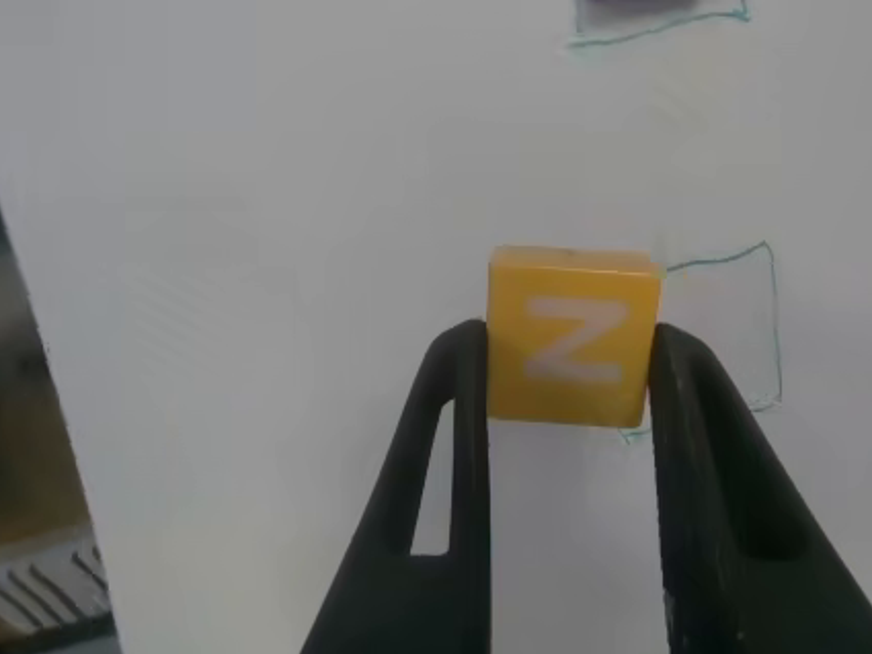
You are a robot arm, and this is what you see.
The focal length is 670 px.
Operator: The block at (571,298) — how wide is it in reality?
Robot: About 3 centimeters
